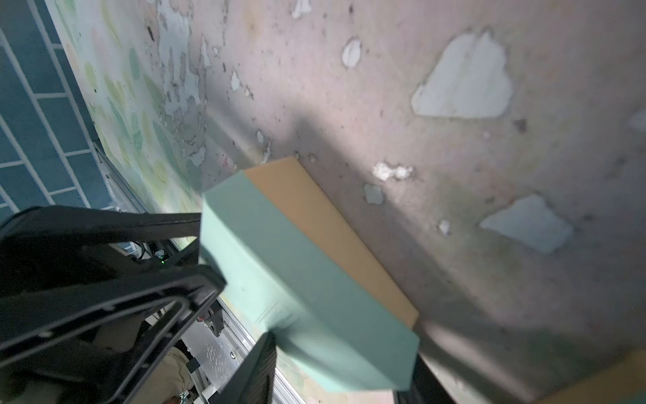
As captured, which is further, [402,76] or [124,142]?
[124,142]

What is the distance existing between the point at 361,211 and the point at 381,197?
0.035 feet

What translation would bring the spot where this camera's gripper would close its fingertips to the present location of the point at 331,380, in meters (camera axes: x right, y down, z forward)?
(0.002, 0.008, -0.011)

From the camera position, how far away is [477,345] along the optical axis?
75mm

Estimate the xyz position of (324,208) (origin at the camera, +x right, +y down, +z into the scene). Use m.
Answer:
(0.000, 0.000, 0.090)

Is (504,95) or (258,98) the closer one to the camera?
(504,95)

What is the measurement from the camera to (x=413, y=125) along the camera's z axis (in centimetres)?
6.4

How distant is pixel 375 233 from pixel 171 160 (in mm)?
196

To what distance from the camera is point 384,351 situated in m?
0.069

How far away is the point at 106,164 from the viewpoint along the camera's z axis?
41.3 centimetres

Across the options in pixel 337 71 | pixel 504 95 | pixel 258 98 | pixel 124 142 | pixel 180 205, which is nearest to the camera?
pixel 504 95

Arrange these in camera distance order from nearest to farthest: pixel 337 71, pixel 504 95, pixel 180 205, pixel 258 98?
pixel 504 95 < pixel 337 71 < pixel 258 98 < pixel 180 205

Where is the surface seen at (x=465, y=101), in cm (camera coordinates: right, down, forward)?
(3.3, -2.4, 5.4)

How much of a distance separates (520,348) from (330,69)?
98mm

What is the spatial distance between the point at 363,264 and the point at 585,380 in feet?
0.209

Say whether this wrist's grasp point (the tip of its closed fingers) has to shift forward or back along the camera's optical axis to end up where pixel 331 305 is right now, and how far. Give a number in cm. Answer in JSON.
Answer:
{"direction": "back", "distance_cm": 2.6}

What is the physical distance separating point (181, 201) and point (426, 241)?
22.9cm

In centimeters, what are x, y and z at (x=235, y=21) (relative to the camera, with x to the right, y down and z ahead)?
(-3.7, -7.1, 9.2)

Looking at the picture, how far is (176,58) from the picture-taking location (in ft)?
0.432

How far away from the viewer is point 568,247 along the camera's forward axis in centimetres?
5.2

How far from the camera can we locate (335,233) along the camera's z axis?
0.282 feet

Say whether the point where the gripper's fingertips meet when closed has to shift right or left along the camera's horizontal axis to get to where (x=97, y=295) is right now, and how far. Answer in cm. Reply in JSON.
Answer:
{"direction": "left", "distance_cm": 7.4}

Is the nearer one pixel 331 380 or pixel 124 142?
pixel 331 380

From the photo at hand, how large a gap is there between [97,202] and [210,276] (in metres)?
0.565

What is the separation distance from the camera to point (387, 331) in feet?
0.240

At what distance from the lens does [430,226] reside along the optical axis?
0.232 feet

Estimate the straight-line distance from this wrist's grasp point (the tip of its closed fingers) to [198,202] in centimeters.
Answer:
15.9
